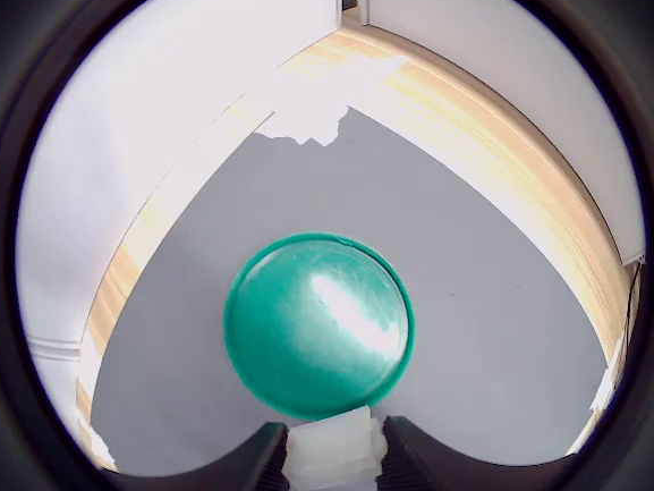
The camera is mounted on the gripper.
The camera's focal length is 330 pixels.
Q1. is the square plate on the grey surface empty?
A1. It's round, not square, and looks empty.

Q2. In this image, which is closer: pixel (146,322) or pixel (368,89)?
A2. Pixel (146,322).

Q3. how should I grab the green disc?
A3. Grip it by the raised rim.

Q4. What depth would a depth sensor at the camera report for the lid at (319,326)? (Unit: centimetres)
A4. Approximately 13.9 centimeters.

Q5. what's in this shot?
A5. A wrist camera view of a round, shiny green dish-like object on a grey surface with wood-toned edging, with a white item between dark gripper fingers at the bottom.

